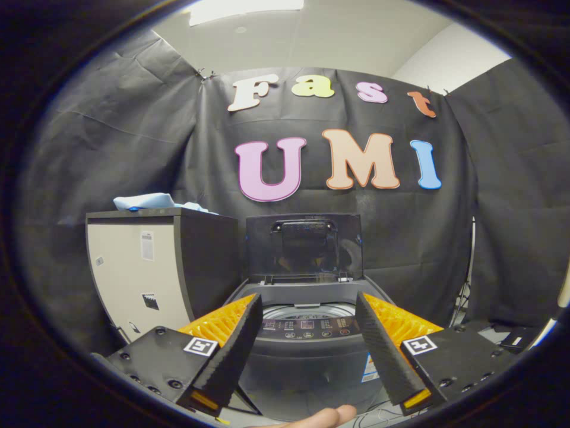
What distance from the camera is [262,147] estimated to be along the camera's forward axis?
0.782m

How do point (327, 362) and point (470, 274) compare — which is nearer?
point (327, 362)

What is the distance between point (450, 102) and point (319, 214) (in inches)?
54.34

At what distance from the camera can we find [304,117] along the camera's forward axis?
78.5 cm

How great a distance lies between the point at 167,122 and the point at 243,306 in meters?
0.921

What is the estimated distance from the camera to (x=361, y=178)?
727 millimetres

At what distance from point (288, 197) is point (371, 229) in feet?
1.176

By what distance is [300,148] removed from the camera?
0.766 metres

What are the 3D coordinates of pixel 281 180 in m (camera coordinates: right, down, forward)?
(-0.018, -0.152, 0.762)

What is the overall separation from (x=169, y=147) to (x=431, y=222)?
1216mm

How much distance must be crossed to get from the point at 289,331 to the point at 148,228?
313 mm

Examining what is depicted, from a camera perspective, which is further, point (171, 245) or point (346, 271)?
point (346, 271)

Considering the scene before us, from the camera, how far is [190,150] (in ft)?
2.557

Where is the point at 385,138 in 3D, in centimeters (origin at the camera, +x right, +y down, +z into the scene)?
(43.8, -40.1, 73.8)

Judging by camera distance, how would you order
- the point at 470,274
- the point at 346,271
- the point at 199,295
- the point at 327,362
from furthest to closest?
1. the point at 470,274
2. the point at 346,271
3. the point at 199,295
4. the point at 327,362

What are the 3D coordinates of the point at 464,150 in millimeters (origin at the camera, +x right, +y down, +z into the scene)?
(1015, -454, 710)

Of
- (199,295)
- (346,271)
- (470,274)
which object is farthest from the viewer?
(470,274)

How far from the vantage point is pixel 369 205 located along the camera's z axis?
71.8 cm

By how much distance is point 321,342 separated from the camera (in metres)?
0.237

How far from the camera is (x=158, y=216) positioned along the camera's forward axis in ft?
0.899

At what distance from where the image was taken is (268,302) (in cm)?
48.7

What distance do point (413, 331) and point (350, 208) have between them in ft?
2.255

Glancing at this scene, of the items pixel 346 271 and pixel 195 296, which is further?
pixel 346 271
